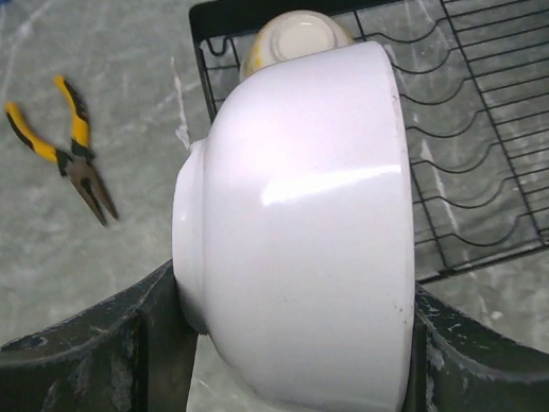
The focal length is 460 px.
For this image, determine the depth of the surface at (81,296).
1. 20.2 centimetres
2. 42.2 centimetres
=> 2.
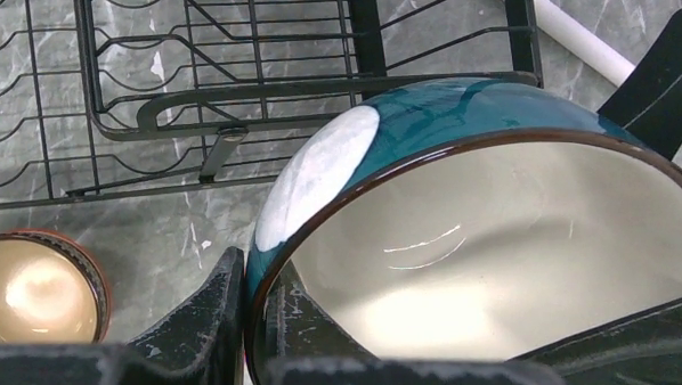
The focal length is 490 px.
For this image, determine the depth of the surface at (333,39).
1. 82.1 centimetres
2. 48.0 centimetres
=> 2.
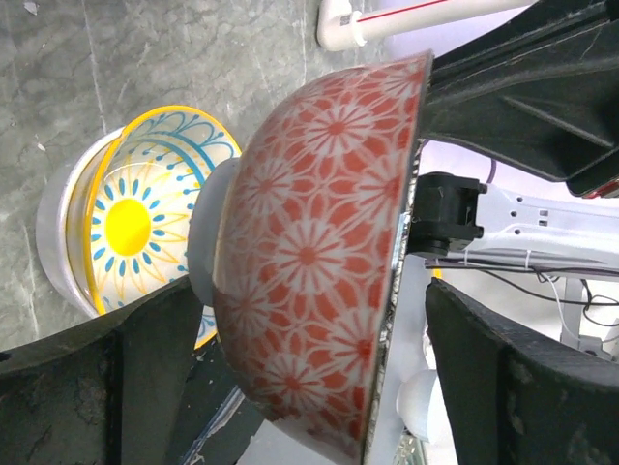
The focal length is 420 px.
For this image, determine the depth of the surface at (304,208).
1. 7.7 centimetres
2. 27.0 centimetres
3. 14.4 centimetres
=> 1.
